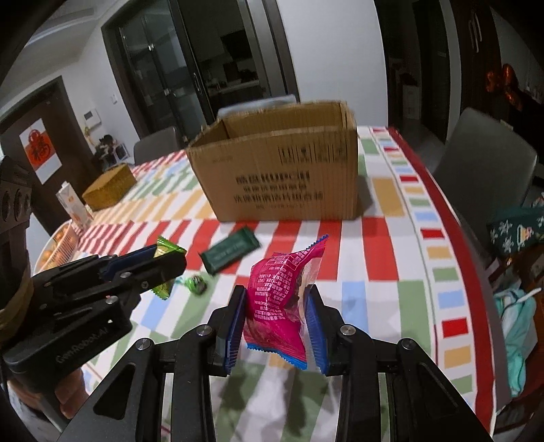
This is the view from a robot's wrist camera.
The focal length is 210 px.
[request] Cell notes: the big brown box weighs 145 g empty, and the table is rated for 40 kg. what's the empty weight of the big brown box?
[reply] 145 g
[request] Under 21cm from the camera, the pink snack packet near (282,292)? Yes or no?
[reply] yes
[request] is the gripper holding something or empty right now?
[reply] It's holding a shiny wrapped packet between its jaws.
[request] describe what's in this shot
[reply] Black gripper jaws hold a shiny packet over a table with a colourful patchwork cloth, with a big brown box at the back and a second black gripper on the left.
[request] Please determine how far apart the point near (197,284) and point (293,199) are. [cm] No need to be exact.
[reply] 18cm
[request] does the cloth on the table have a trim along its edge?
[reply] Yes, it does.
